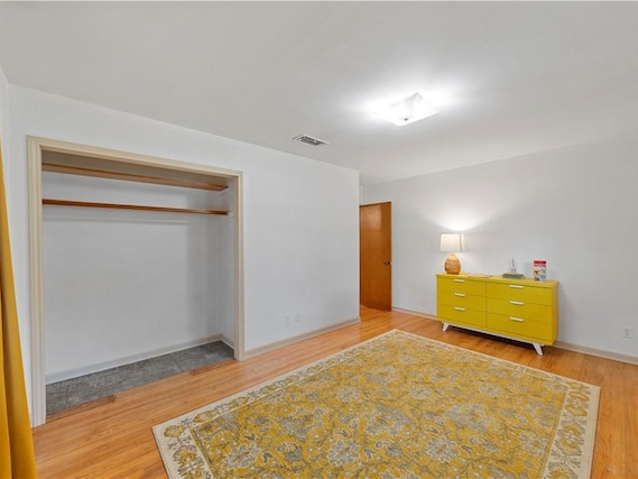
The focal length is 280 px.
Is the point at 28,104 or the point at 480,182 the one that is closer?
the point at 28,104

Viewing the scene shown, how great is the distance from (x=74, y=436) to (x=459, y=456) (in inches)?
100

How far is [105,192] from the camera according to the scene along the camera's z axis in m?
3.07

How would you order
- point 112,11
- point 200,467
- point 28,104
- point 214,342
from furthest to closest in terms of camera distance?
1. point 214,342
2. point 28,104
3. point 200,467
4. point 112,11

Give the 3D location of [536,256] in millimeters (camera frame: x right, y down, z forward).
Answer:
(2779, 216, 3568)

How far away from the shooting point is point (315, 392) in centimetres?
242

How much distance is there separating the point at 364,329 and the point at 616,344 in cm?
279

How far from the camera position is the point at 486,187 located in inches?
158

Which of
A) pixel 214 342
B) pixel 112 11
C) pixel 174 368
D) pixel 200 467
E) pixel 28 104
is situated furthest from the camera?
pixel 214 342

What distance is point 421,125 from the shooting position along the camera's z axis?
2.66 m

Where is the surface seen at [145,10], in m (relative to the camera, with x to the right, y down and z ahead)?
(-0.83, -1.09, 1.36)

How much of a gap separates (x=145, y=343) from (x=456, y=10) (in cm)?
400

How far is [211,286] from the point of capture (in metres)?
3.80

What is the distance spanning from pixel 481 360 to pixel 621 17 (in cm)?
288

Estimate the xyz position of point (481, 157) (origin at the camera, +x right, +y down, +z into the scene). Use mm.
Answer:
(2183, -1095, 3759)

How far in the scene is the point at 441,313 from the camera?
13.2 feet

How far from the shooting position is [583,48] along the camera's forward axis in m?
1.60

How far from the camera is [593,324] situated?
124 inches

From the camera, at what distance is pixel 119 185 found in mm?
3155

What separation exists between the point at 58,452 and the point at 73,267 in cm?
171

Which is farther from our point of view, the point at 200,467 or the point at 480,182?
the point at 480,182

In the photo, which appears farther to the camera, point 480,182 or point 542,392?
point 480,182

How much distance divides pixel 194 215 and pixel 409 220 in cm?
345
